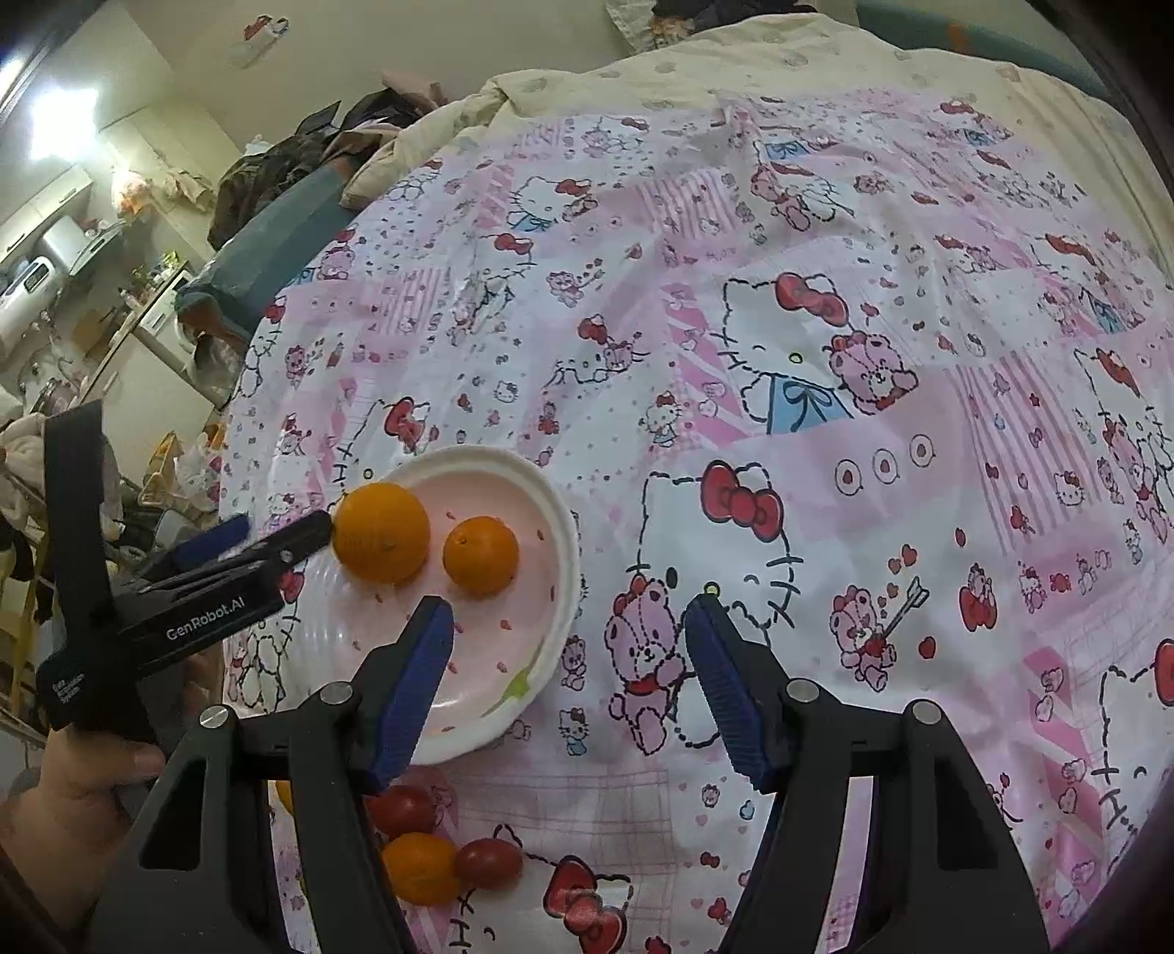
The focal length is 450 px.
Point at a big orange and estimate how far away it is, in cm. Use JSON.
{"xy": [380, 533], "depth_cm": 24.8}
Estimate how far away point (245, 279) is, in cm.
39.9
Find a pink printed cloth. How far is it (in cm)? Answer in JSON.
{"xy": [844, 368], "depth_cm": 21.8}
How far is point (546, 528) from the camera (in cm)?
24.6
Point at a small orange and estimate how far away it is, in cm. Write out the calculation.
Location: (481, 555)
Edge pixels: (453, 528), (511, 583)
Apparent span = √((511 - 453)² + (583 - 528)²) = 80 px
Real span ≈ 4.3 cm
Depth = focal length × real span / apparent span = 450 × 4.3 / 80 = 24.2 cm
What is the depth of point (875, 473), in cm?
18.7
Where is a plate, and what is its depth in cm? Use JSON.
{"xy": [566, 580], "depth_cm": 21.7}
